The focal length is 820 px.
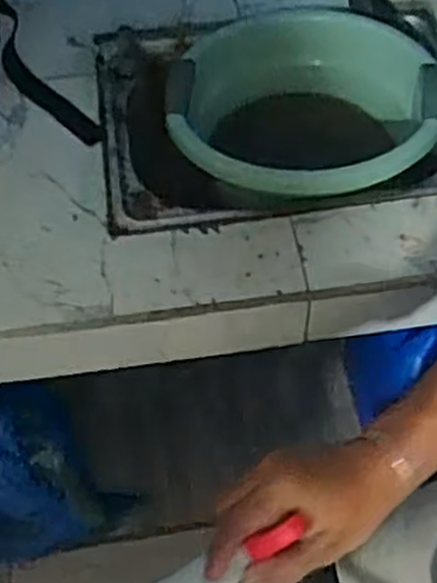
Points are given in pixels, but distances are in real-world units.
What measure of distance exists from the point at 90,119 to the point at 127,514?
795mm

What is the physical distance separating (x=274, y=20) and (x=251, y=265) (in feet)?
1.371

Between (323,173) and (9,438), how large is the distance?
0.720 m

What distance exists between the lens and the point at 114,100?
1.157m

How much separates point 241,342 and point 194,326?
68mm

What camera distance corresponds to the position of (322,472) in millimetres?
553

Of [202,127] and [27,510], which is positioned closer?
[202,127]

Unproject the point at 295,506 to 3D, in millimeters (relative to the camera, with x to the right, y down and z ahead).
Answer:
(52, 144, 542)

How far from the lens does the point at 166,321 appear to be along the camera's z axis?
904mm

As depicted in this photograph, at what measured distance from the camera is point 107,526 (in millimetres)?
1556

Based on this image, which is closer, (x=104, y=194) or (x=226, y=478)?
(x=104, y=194)

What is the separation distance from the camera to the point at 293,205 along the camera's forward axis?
0.969 m

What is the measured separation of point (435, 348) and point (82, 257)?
2.020 ft

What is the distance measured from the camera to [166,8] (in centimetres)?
116.6

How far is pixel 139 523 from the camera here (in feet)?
5.209

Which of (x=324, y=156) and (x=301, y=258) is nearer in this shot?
(x=301, y=258)

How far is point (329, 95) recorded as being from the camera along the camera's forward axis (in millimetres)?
1178

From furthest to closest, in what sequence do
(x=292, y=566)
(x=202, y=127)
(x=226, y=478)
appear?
(x=226, y=478) → (x=202, y=127) → (x=292, y=566)

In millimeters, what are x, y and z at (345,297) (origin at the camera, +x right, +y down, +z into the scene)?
(143, 7, 915)

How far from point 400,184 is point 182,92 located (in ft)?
1.183

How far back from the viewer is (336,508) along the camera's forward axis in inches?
21.43

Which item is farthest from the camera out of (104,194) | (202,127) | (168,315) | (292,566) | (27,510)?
(27,510)

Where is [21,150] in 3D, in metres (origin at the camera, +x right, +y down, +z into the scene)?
(-0.245, -0.176, 1.033)
